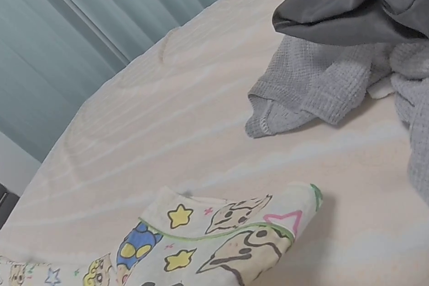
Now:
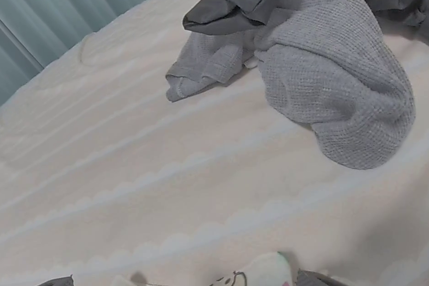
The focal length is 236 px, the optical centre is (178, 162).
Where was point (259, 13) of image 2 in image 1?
[420, 14]
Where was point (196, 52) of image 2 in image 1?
[293, 62]
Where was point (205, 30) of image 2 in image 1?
[307, 35]
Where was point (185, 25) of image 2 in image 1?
[276, 25]
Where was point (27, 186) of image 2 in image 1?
[83, 206]
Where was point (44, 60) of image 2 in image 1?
[131, 56]
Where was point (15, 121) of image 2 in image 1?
[94, 119]
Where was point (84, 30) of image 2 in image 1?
[171, 26]
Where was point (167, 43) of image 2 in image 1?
[254, 45]
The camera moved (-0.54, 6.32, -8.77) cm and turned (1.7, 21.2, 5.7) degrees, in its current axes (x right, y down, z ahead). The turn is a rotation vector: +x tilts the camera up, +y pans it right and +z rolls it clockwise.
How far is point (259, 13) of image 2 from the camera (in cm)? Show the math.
Same point in image 1: (420, 14)
Lens distortion: too large to triangulate
Depth ≈ 18.1 cm
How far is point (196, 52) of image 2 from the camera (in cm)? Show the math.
Same point in image 1: (293, 62)
Lens distortion: too large to triangulate
Depth ≈ 31.7 cm
